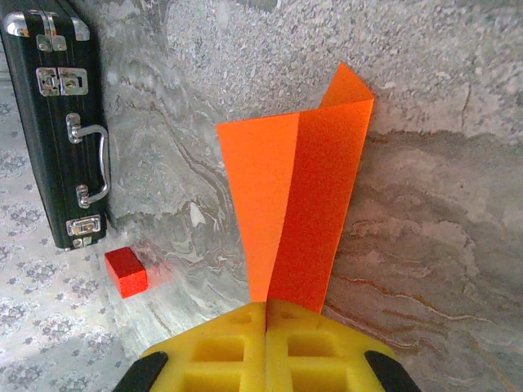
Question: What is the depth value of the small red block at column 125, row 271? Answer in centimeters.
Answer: roughly 36.1 centimeters

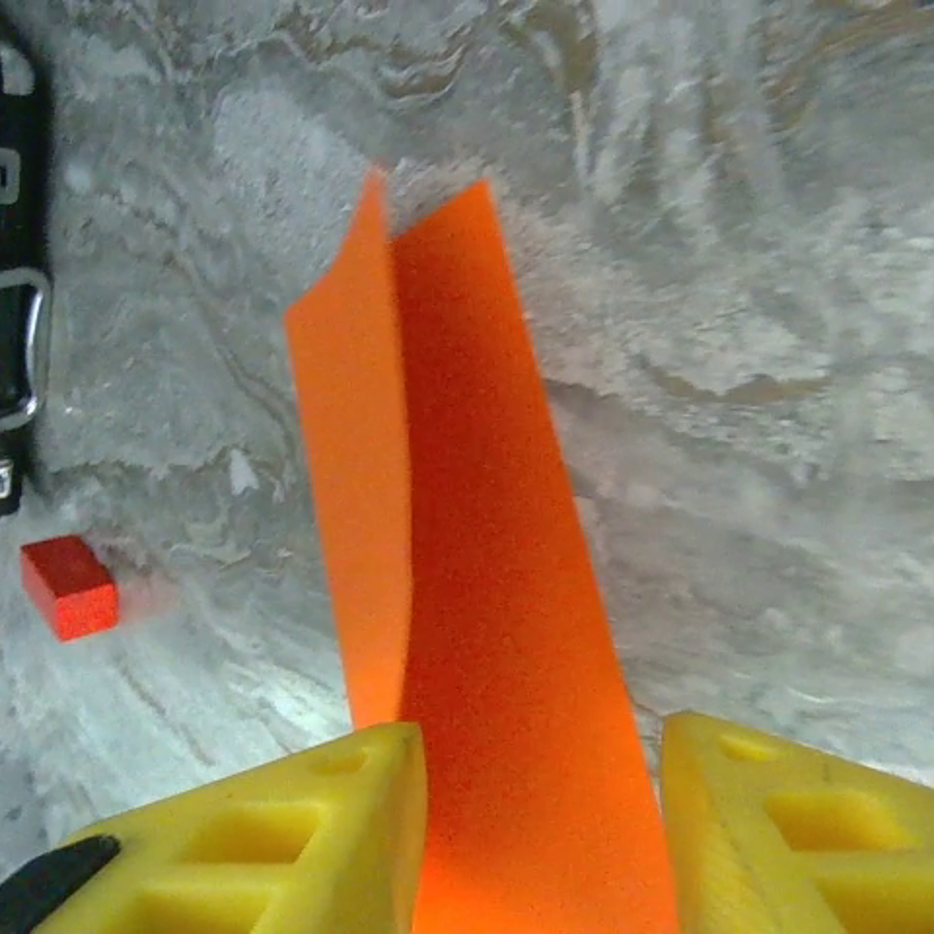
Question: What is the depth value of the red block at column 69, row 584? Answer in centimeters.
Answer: roughly 40.3 centimeters

